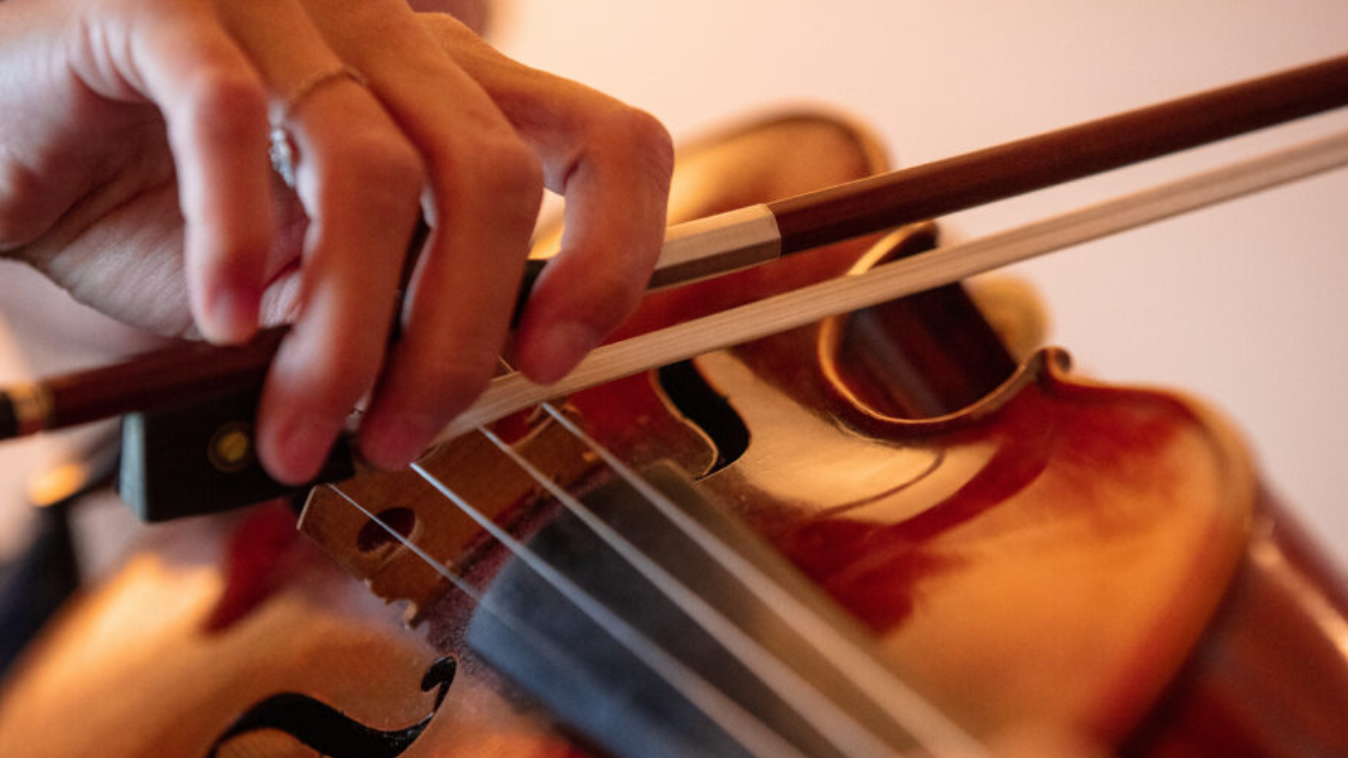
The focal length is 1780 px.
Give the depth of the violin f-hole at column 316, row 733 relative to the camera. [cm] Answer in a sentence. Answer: By my estimate, the violin f-hole at column 316, row 733 is 28.7 cm from the camera.
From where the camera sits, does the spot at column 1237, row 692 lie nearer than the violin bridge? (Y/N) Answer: Y.
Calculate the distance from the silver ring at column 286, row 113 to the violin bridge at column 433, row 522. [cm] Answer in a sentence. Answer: From the silver ring at column 286, row 113 to the violin bridge at column 433, row 522 it is 6.8 cm.
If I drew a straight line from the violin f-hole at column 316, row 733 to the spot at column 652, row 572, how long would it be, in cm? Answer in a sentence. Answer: From the violin f-hole at column 316, row 733 to the spot at column 652, row 572 it is 6.8 cm.
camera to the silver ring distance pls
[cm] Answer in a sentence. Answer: From where the picture was taken, the silver ring is about 25.3 cm away.
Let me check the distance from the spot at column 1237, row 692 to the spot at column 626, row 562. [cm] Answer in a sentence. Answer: Taking depth into account, the spot at column 1237, row 692 and the spot at column 626, row 562 are 8.9 cm apart.
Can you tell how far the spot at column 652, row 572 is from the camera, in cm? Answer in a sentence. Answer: The distance from the camera to the spot at column 652, row 572 comes out to 25.6 cm.
